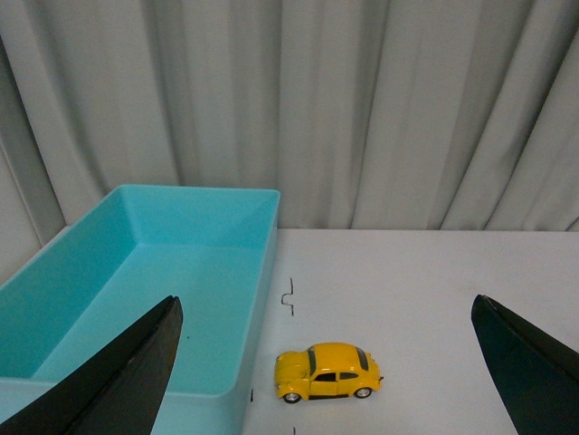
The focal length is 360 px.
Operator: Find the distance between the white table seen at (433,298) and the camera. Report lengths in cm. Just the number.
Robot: 47.9
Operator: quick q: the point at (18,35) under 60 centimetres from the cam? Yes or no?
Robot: Yes
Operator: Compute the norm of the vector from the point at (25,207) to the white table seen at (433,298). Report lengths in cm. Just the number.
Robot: 59.9
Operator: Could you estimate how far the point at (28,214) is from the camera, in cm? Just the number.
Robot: 53.7
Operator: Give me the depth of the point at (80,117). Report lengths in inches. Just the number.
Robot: 20.2
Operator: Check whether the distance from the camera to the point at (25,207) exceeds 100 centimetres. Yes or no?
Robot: No
